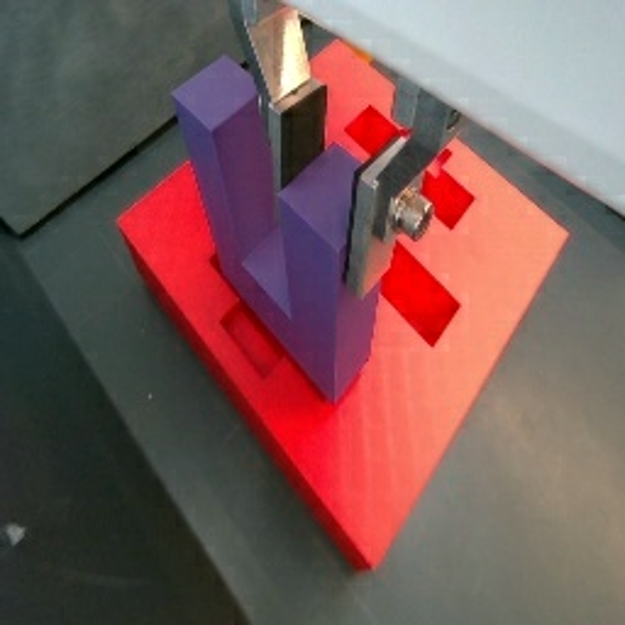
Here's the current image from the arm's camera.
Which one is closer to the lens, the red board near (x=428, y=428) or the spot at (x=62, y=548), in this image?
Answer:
The spot at (x=62, y=548).
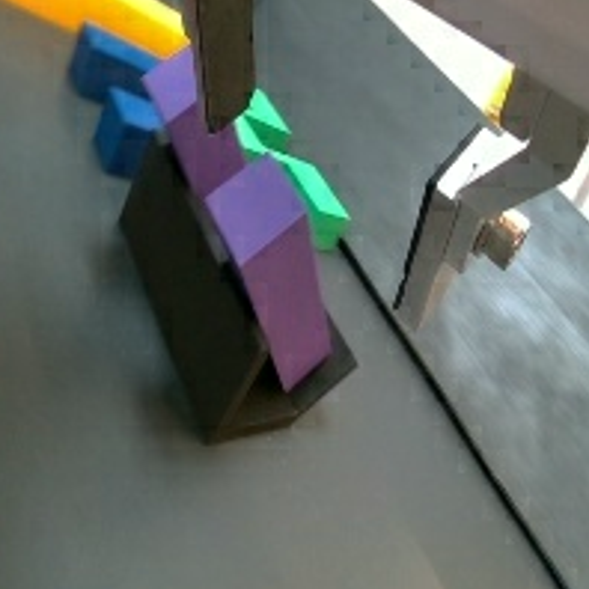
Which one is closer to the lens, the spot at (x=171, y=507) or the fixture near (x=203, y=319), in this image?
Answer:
The spot at (x=171, y=507).
